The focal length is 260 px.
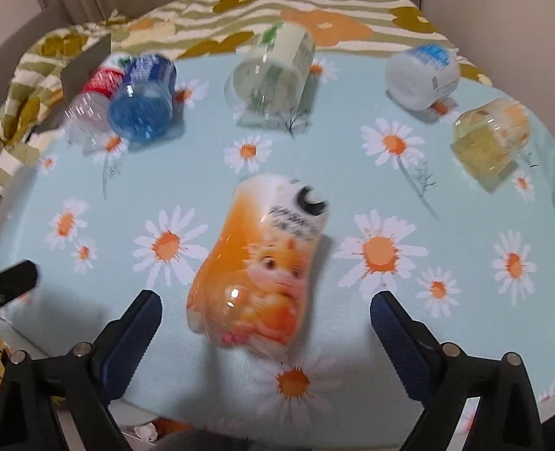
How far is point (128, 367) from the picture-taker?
0.240ft

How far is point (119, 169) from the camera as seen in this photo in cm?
22.0

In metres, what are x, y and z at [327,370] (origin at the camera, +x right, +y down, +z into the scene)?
(0.032, 0.089, 0.140)

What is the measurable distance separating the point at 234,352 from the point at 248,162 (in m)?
0.144

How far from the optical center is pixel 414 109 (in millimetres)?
216

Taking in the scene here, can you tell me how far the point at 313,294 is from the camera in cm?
16.2

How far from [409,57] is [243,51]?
505mm

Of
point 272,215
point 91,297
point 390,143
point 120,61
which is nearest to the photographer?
point 272,215

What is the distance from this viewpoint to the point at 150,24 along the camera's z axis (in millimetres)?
769

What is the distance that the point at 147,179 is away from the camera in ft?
0.692

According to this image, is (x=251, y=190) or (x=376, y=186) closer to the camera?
(x=251, y=190)

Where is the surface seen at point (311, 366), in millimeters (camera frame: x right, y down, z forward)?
(22, 86, 142)

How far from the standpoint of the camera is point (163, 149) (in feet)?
0.735

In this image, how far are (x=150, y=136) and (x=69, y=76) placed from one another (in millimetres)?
600

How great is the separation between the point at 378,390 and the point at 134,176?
261mm

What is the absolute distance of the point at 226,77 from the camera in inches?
10.39

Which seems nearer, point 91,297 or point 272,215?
point 272,215

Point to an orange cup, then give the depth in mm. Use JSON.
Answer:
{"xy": [259, 267], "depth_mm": 119}
